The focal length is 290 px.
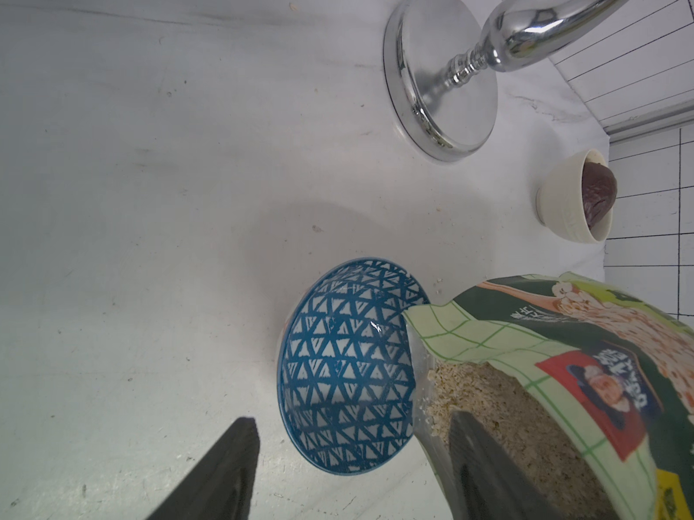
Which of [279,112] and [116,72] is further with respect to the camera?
[279,112]

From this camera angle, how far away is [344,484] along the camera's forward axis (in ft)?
0.756

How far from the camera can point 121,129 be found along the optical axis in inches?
6.01

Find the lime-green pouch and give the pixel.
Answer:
(587, 342)

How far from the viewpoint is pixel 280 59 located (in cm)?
20.6

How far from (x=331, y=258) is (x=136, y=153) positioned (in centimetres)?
13.7

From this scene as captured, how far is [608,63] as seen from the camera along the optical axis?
49.0 centimetres

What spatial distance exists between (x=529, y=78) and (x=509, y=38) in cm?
23.7

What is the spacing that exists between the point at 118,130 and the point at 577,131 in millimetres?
647

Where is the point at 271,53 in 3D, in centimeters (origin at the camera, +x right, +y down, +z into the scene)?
(-5.3, -13.4, 20.2)

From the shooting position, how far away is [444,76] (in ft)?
0.915

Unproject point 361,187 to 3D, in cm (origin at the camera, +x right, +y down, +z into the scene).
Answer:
(1.2, -5.7, 24.6)

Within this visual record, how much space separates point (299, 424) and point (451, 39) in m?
0.340

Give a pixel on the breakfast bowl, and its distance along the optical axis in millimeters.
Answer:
[345, 369], 216 millimeters

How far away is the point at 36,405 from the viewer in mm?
133

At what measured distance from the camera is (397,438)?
7.54 inches

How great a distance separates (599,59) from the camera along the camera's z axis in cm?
48.2

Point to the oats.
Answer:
[479,396]

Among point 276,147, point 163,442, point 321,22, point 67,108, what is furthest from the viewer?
point 321,22

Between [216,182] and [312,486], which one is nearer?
[216,182]
